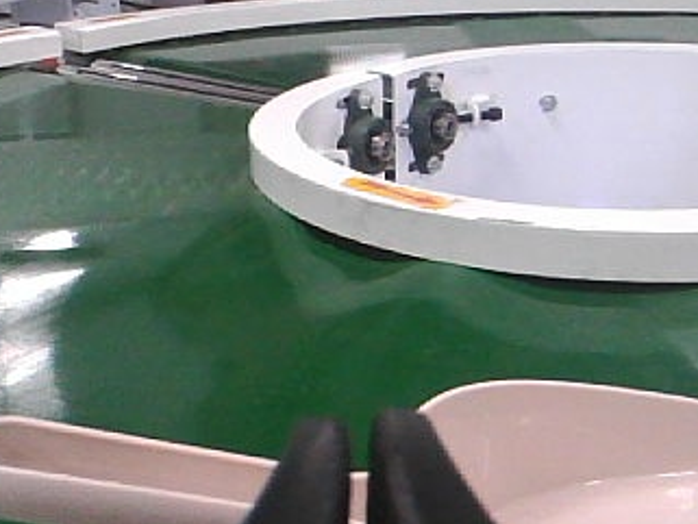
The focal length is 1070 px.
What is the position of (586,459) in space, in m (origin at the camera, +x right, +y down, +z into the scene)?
(0.095, 0.079, 0.435)

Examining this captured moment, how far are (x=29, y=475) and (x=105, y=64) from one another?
3.668ft

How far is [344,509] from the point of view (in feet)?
0.306

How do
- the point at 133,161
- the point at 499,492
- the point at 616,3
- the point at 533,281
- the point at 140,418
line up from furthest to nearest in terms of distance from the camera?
the point at 616,3, the point at 133,161, the point at 533,281, the point at 140,418, the point at 499,492

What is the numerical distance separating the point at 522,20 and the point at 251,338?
3.756 feet

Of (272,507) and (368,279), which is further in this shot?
(368,279)

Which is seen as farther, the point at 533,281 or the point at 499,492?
the point at 533,281

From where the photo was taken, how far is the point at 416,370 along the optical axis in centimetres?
53.7

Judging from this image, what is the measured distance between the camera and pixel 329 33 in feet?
5.039

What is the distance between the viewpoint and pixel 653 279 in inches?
24.31

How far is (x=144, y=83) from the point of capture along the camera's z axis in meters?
1.217

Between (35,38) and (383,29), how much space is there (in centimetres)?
49.7

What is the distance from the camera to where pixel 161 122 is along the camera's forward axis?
1039 millimetres

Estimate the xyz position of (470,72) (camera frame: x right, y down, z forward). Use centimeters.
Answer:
(12.7, -20.0, 112.6)

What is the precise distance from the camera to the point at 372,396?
0.515 m

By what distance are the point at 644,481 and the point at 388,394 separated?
131 millimetres

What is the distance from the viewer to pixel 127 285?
2.135 feet

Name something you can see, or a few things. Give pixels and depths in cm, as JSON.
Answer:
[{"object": "dustpan", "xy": [625, 505], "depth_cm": 42.2}]
